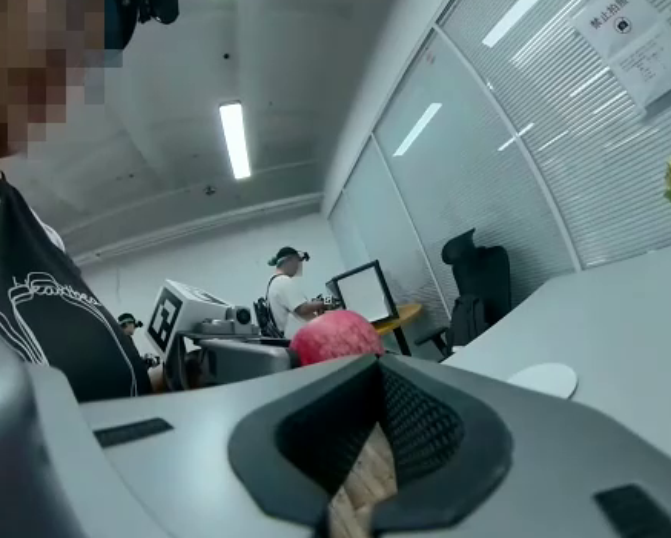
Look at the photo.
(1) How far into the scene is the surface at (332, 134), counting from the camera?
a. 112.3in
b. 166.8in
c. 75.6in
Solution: a
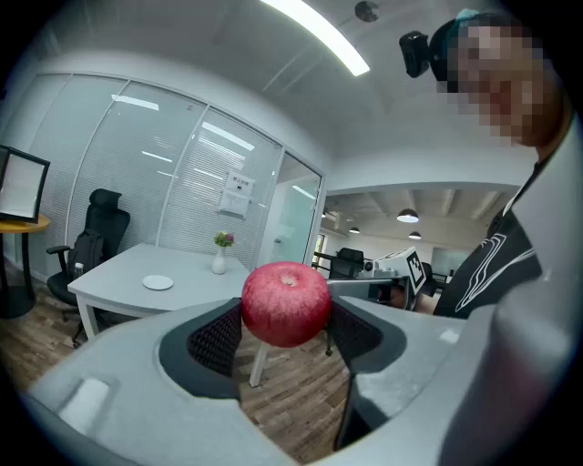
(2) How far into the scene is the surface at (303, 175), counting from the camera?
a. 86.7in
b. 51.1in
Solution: a
